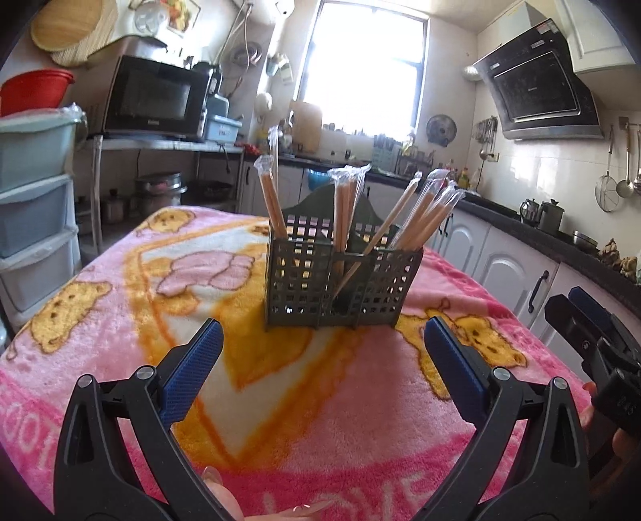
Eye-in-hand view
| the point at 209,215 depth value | 65 cm. |
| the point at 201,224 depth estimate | 56 cm. |
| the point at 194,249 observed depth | 42 cm. |
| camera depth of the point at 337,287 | 27 cm. |
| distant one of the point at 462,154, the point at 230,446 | The point at 462,154. |
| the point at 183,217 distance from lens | 57 cm. |
